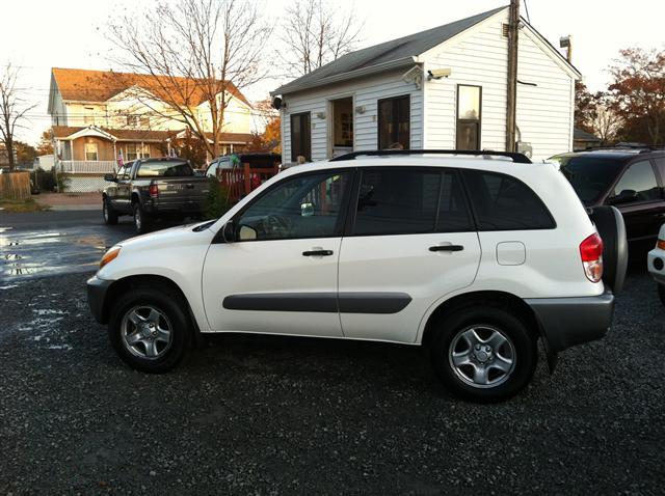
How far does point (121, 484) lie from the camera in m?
2.97

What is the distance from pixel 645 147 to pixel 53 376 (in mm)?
8378

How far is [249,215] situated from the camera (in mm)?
4234

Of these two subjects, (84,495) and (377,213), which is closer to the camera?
(84,495)

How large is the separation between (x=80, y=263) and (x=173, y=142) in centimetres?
2969

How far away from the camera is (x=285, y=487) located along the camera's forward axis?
294 centimetres

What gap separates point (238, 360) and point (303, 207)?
1.50 meters

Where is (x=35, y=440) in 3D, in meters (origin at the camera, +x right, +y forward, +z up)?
(-1.76, 3.43, -1.14)

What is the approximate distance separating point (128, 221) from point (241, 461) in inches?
608

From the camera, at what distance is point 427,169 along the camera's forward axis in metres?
4.04

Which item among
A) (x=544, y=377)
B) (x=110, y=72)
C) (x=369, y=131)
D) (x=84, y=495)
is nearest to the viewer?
(x=84, y=495)

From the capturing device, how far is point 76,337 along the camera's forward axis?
5453 millimetres

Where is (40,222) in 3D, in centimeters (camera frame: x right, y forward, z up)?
(-874, 1730, 76)

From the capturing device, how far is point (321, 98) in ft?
52.0

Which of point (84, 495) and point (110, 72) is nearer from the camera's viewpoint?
point (84, 495)

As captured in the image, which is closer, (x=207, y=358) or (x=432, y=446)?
(x=432, y=446)

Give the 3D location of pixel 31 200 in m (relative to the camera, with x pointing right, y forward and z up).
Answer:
(-12.98, 24.98, 2.04)

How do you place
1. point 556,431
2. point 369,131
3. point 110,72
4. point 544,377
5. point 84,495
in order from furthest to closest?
point 110,72, point 369,131, point 544,377, point 556,431, point 84,495

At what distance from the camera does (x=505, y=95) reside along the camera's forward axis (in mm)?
13953

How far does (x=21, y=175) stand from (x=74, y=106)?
21128 millimetres

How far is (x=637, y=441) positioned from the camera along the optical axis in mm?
3391

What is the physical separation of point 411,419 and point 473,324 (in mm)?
748

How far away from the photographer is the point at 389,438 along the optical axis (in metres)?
3.46
